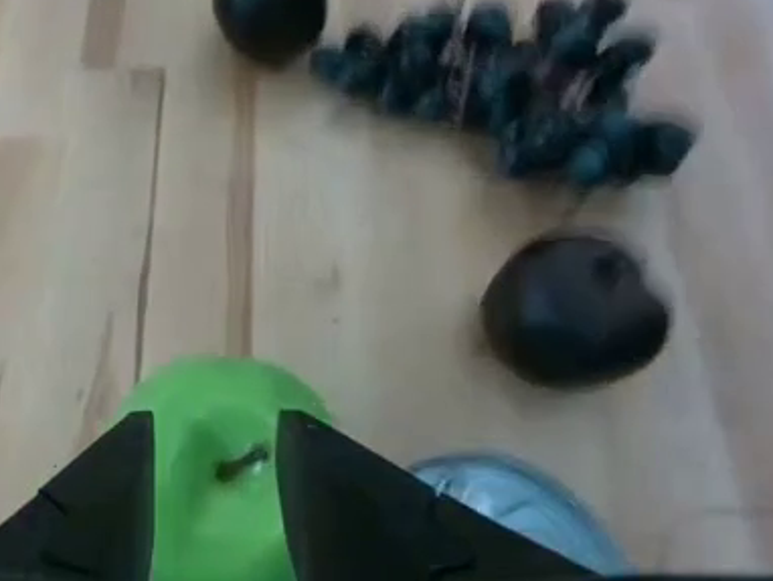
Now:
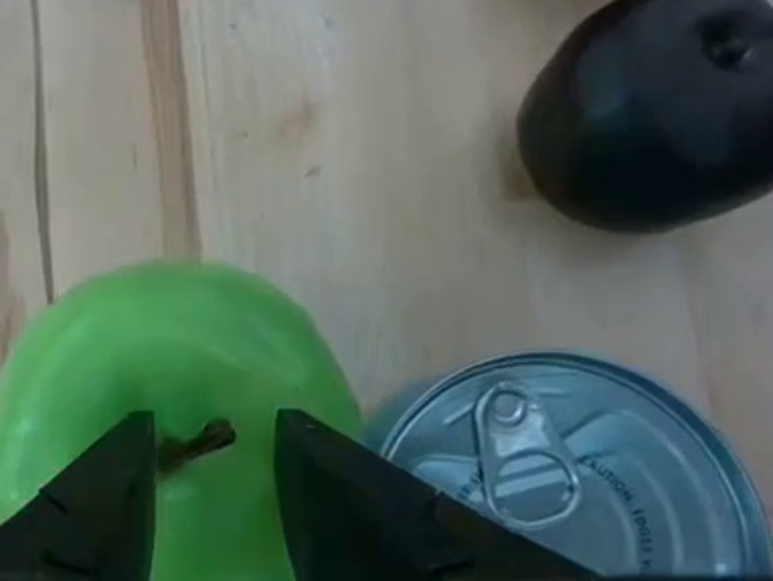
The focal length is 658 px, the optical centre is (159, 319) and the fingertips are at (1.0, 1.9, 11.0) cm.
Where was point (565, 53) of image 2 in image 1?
[510, 265]
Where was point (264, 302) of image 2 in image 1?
[300, 381]
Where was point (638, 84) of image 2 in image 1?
[554, 291]
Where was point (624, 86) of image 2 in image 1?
[545, 291]
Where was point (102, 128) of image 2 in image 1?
[190, 266]
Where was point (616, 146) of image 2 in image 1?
[540, 329]
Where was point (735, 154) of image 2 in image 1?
[608, 343]
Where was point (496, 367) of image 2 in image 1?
[453, 460]
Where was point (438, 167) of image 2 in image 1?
[425, 327]
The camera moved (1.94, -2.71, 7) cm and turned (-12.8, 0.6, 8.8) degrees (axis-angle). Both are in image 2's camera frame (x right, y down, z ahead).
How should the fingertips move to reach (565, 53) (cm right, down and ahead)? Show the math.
Match in image 1: (510, 265)
Lens distortion: small
With the camera's turn undone = (510, 265) rotated by (12.8, -0.6, -8.8) degrees = (495, 56)
Parallax in x = 495 − 565 = -70 px
Pixels from centre = 495 − 159 = 336 px
Depth = (focal length × move right − pixels from centre × move ahead) / parallax = (658 × 1.94 − 336 × 7) / (-70) = (1276.52 − 2352) / (-70) = -1075.48 / (-70) = 15.4 cm
Right of the camera ≈ 9.7 cm
Down from the camera ≈ -6.3 cm
From the fingertips = (right, down, depth) − fingertips = (9.7, -6.3, 15.4) − (1.0, 1.9, 11.0) = (8.7, -8.2, 4.4) cm
Would the fingertips close on that exact spot? no
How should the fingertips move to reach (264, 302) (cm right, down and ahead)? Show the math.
Match in image 1: (300, 381)
Lens distortion: small
With the camera's turn undone = (300, 381) rotated by (12.8, -0.6, -8.8) degrees = (290, 212)
Parallax in y = 212 − 302 = -90 px
Pixels from centre = 212 − 319 = -107 px
Depth = (focal length × move down − pixels from centre × move ahead) / parallax = (658 × (-2.71) − (-107) × 7) / (-90) = (-1783.18 − (-749)) / (-90) = -1034.18 / (-90) = 11.5 cm
Right of the camera = (x − centre x) × depth / focal length = (264 − 159) × 11.5 / 658 = 1.8 cm
Down from the camera = (y − centre y) × depth / focal length = (302 − 319) × 11.5 / 658 = -0.3 cm
From the fingertips = (right, down, depth) − fingertips = (1.8, -0.3, 11.5) − (1.0, 1.9, 11.0) = (0.8, -2.2, 0.5) cm
Would the fingertips close on that exact spot? no
